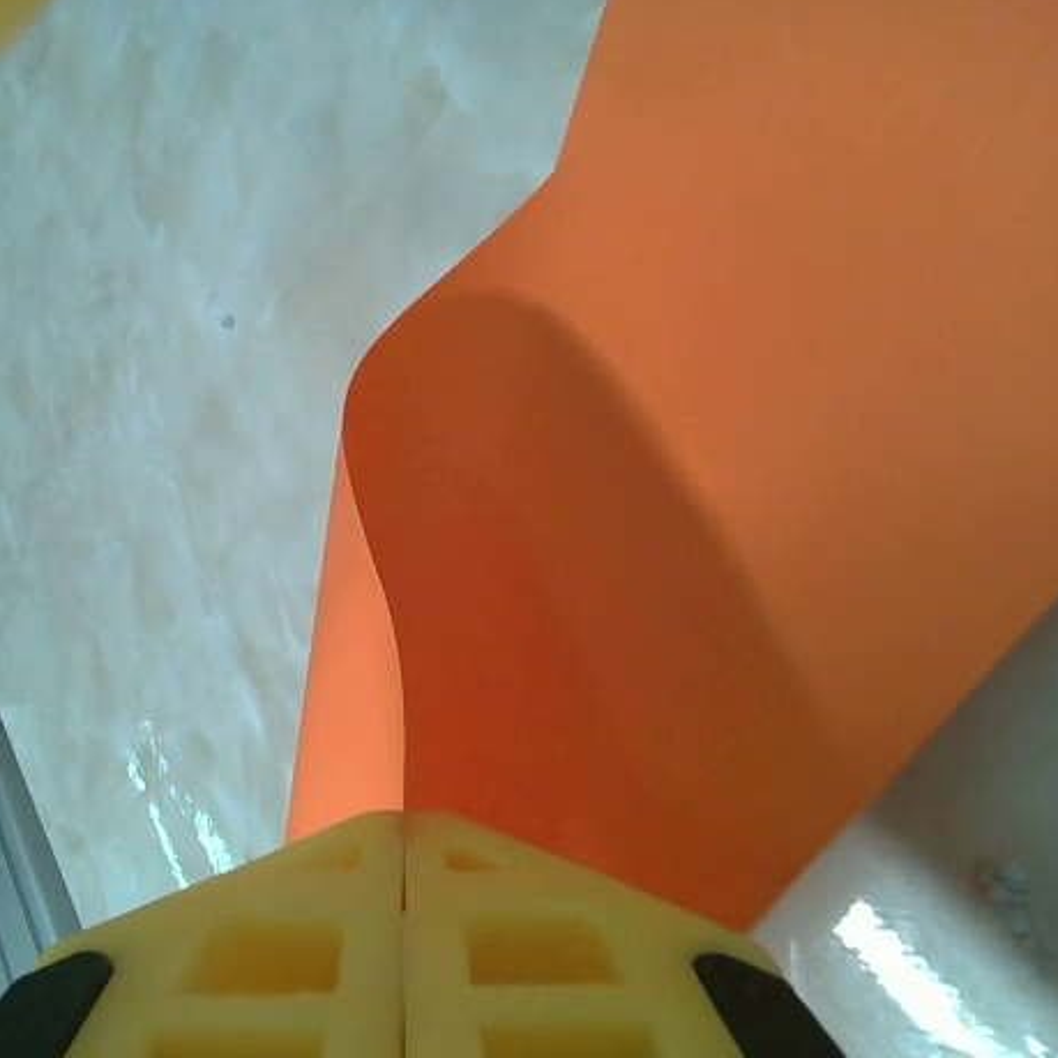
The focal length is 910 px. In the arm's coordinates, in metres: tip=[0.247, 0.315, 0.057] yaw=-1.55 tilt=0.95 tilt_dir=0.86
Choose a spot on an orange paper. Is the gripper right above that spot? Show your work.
Orange paper: at (759, 434)
Going straight down, the gripper lands at: (590, 812)
Offset right in the picture ≈ 0.022 m
Offset up in the picture ≈ 0.047 m
Picture right, in the arm's axes = (cos(yaw), sin(yaw)) = (cos(-1.55), sin(-1.55)) = (0.021, -1.000)
Picture up, in the arm's axes = (-sin(yaw), cos(yaw)) = (1.000, 0.021)
Move = offset right × picture right + offset up × picture up = 0.022 × (0.021, -1.000) + 0.047 × (1.000, 0.021) = (0.047, -0.021) m
New position = tip + move = (0.247, 0.315) + (0.047, -0.021) = (0.294, 0.294) m
Length of the move = √(0.047² + (-0.021)²) = 0.051 m
Lined up (within 0.02 m)? 0.051 ≥ 0.02, so no
